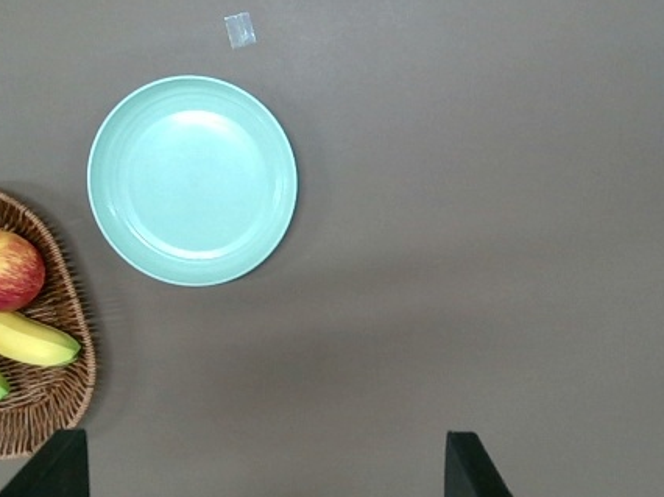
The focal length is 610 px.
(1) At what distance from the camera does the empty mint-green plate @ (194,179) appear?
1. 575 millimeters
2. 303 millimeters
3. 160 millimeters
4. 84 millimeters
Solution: 1.
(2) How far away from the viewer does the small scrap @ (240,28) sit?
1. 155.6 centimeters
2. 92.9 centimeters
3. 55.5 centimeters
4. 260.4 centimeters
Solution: 3.
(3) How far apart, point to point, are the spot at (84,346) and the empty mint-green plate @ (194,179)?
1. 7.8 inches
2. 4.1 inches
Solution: 1.
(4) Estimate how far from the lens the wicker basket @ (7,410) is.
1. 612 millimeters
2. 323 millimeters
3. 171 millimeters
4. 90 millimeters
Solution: 1.
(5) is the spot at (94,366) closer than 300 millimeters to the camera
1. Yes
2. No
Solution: 2.
